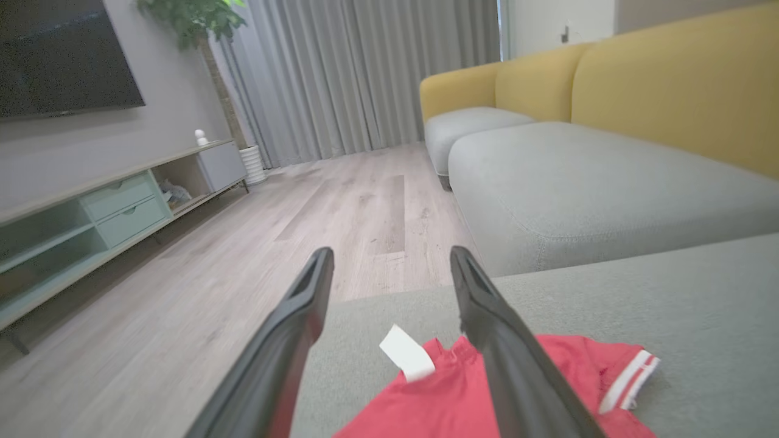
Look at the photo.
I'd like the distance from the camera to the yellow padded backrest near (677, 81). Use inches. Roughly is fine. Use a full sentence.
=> The camera sees the yellow padded backrest near (677, 81) at a depth of 32 inches.
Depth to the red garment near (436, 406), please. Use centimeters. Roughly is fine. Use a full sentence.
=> The range from the camera to the red garment near (436, 406) is 22 centimeters.
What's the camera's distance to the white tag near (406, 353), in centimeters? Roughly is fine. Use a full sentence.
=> The white tag near (406, 353) is at a depth of 25 centimeters.
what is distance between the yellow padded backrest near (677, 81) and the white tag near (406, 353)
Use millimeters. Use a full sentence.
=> Taking depth into account, the yellow padded backrest near (677, 81) and the white tag near (406, 353) are 1112 millimeters apart.
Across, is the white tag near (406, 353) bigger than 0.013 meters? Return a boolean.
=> true
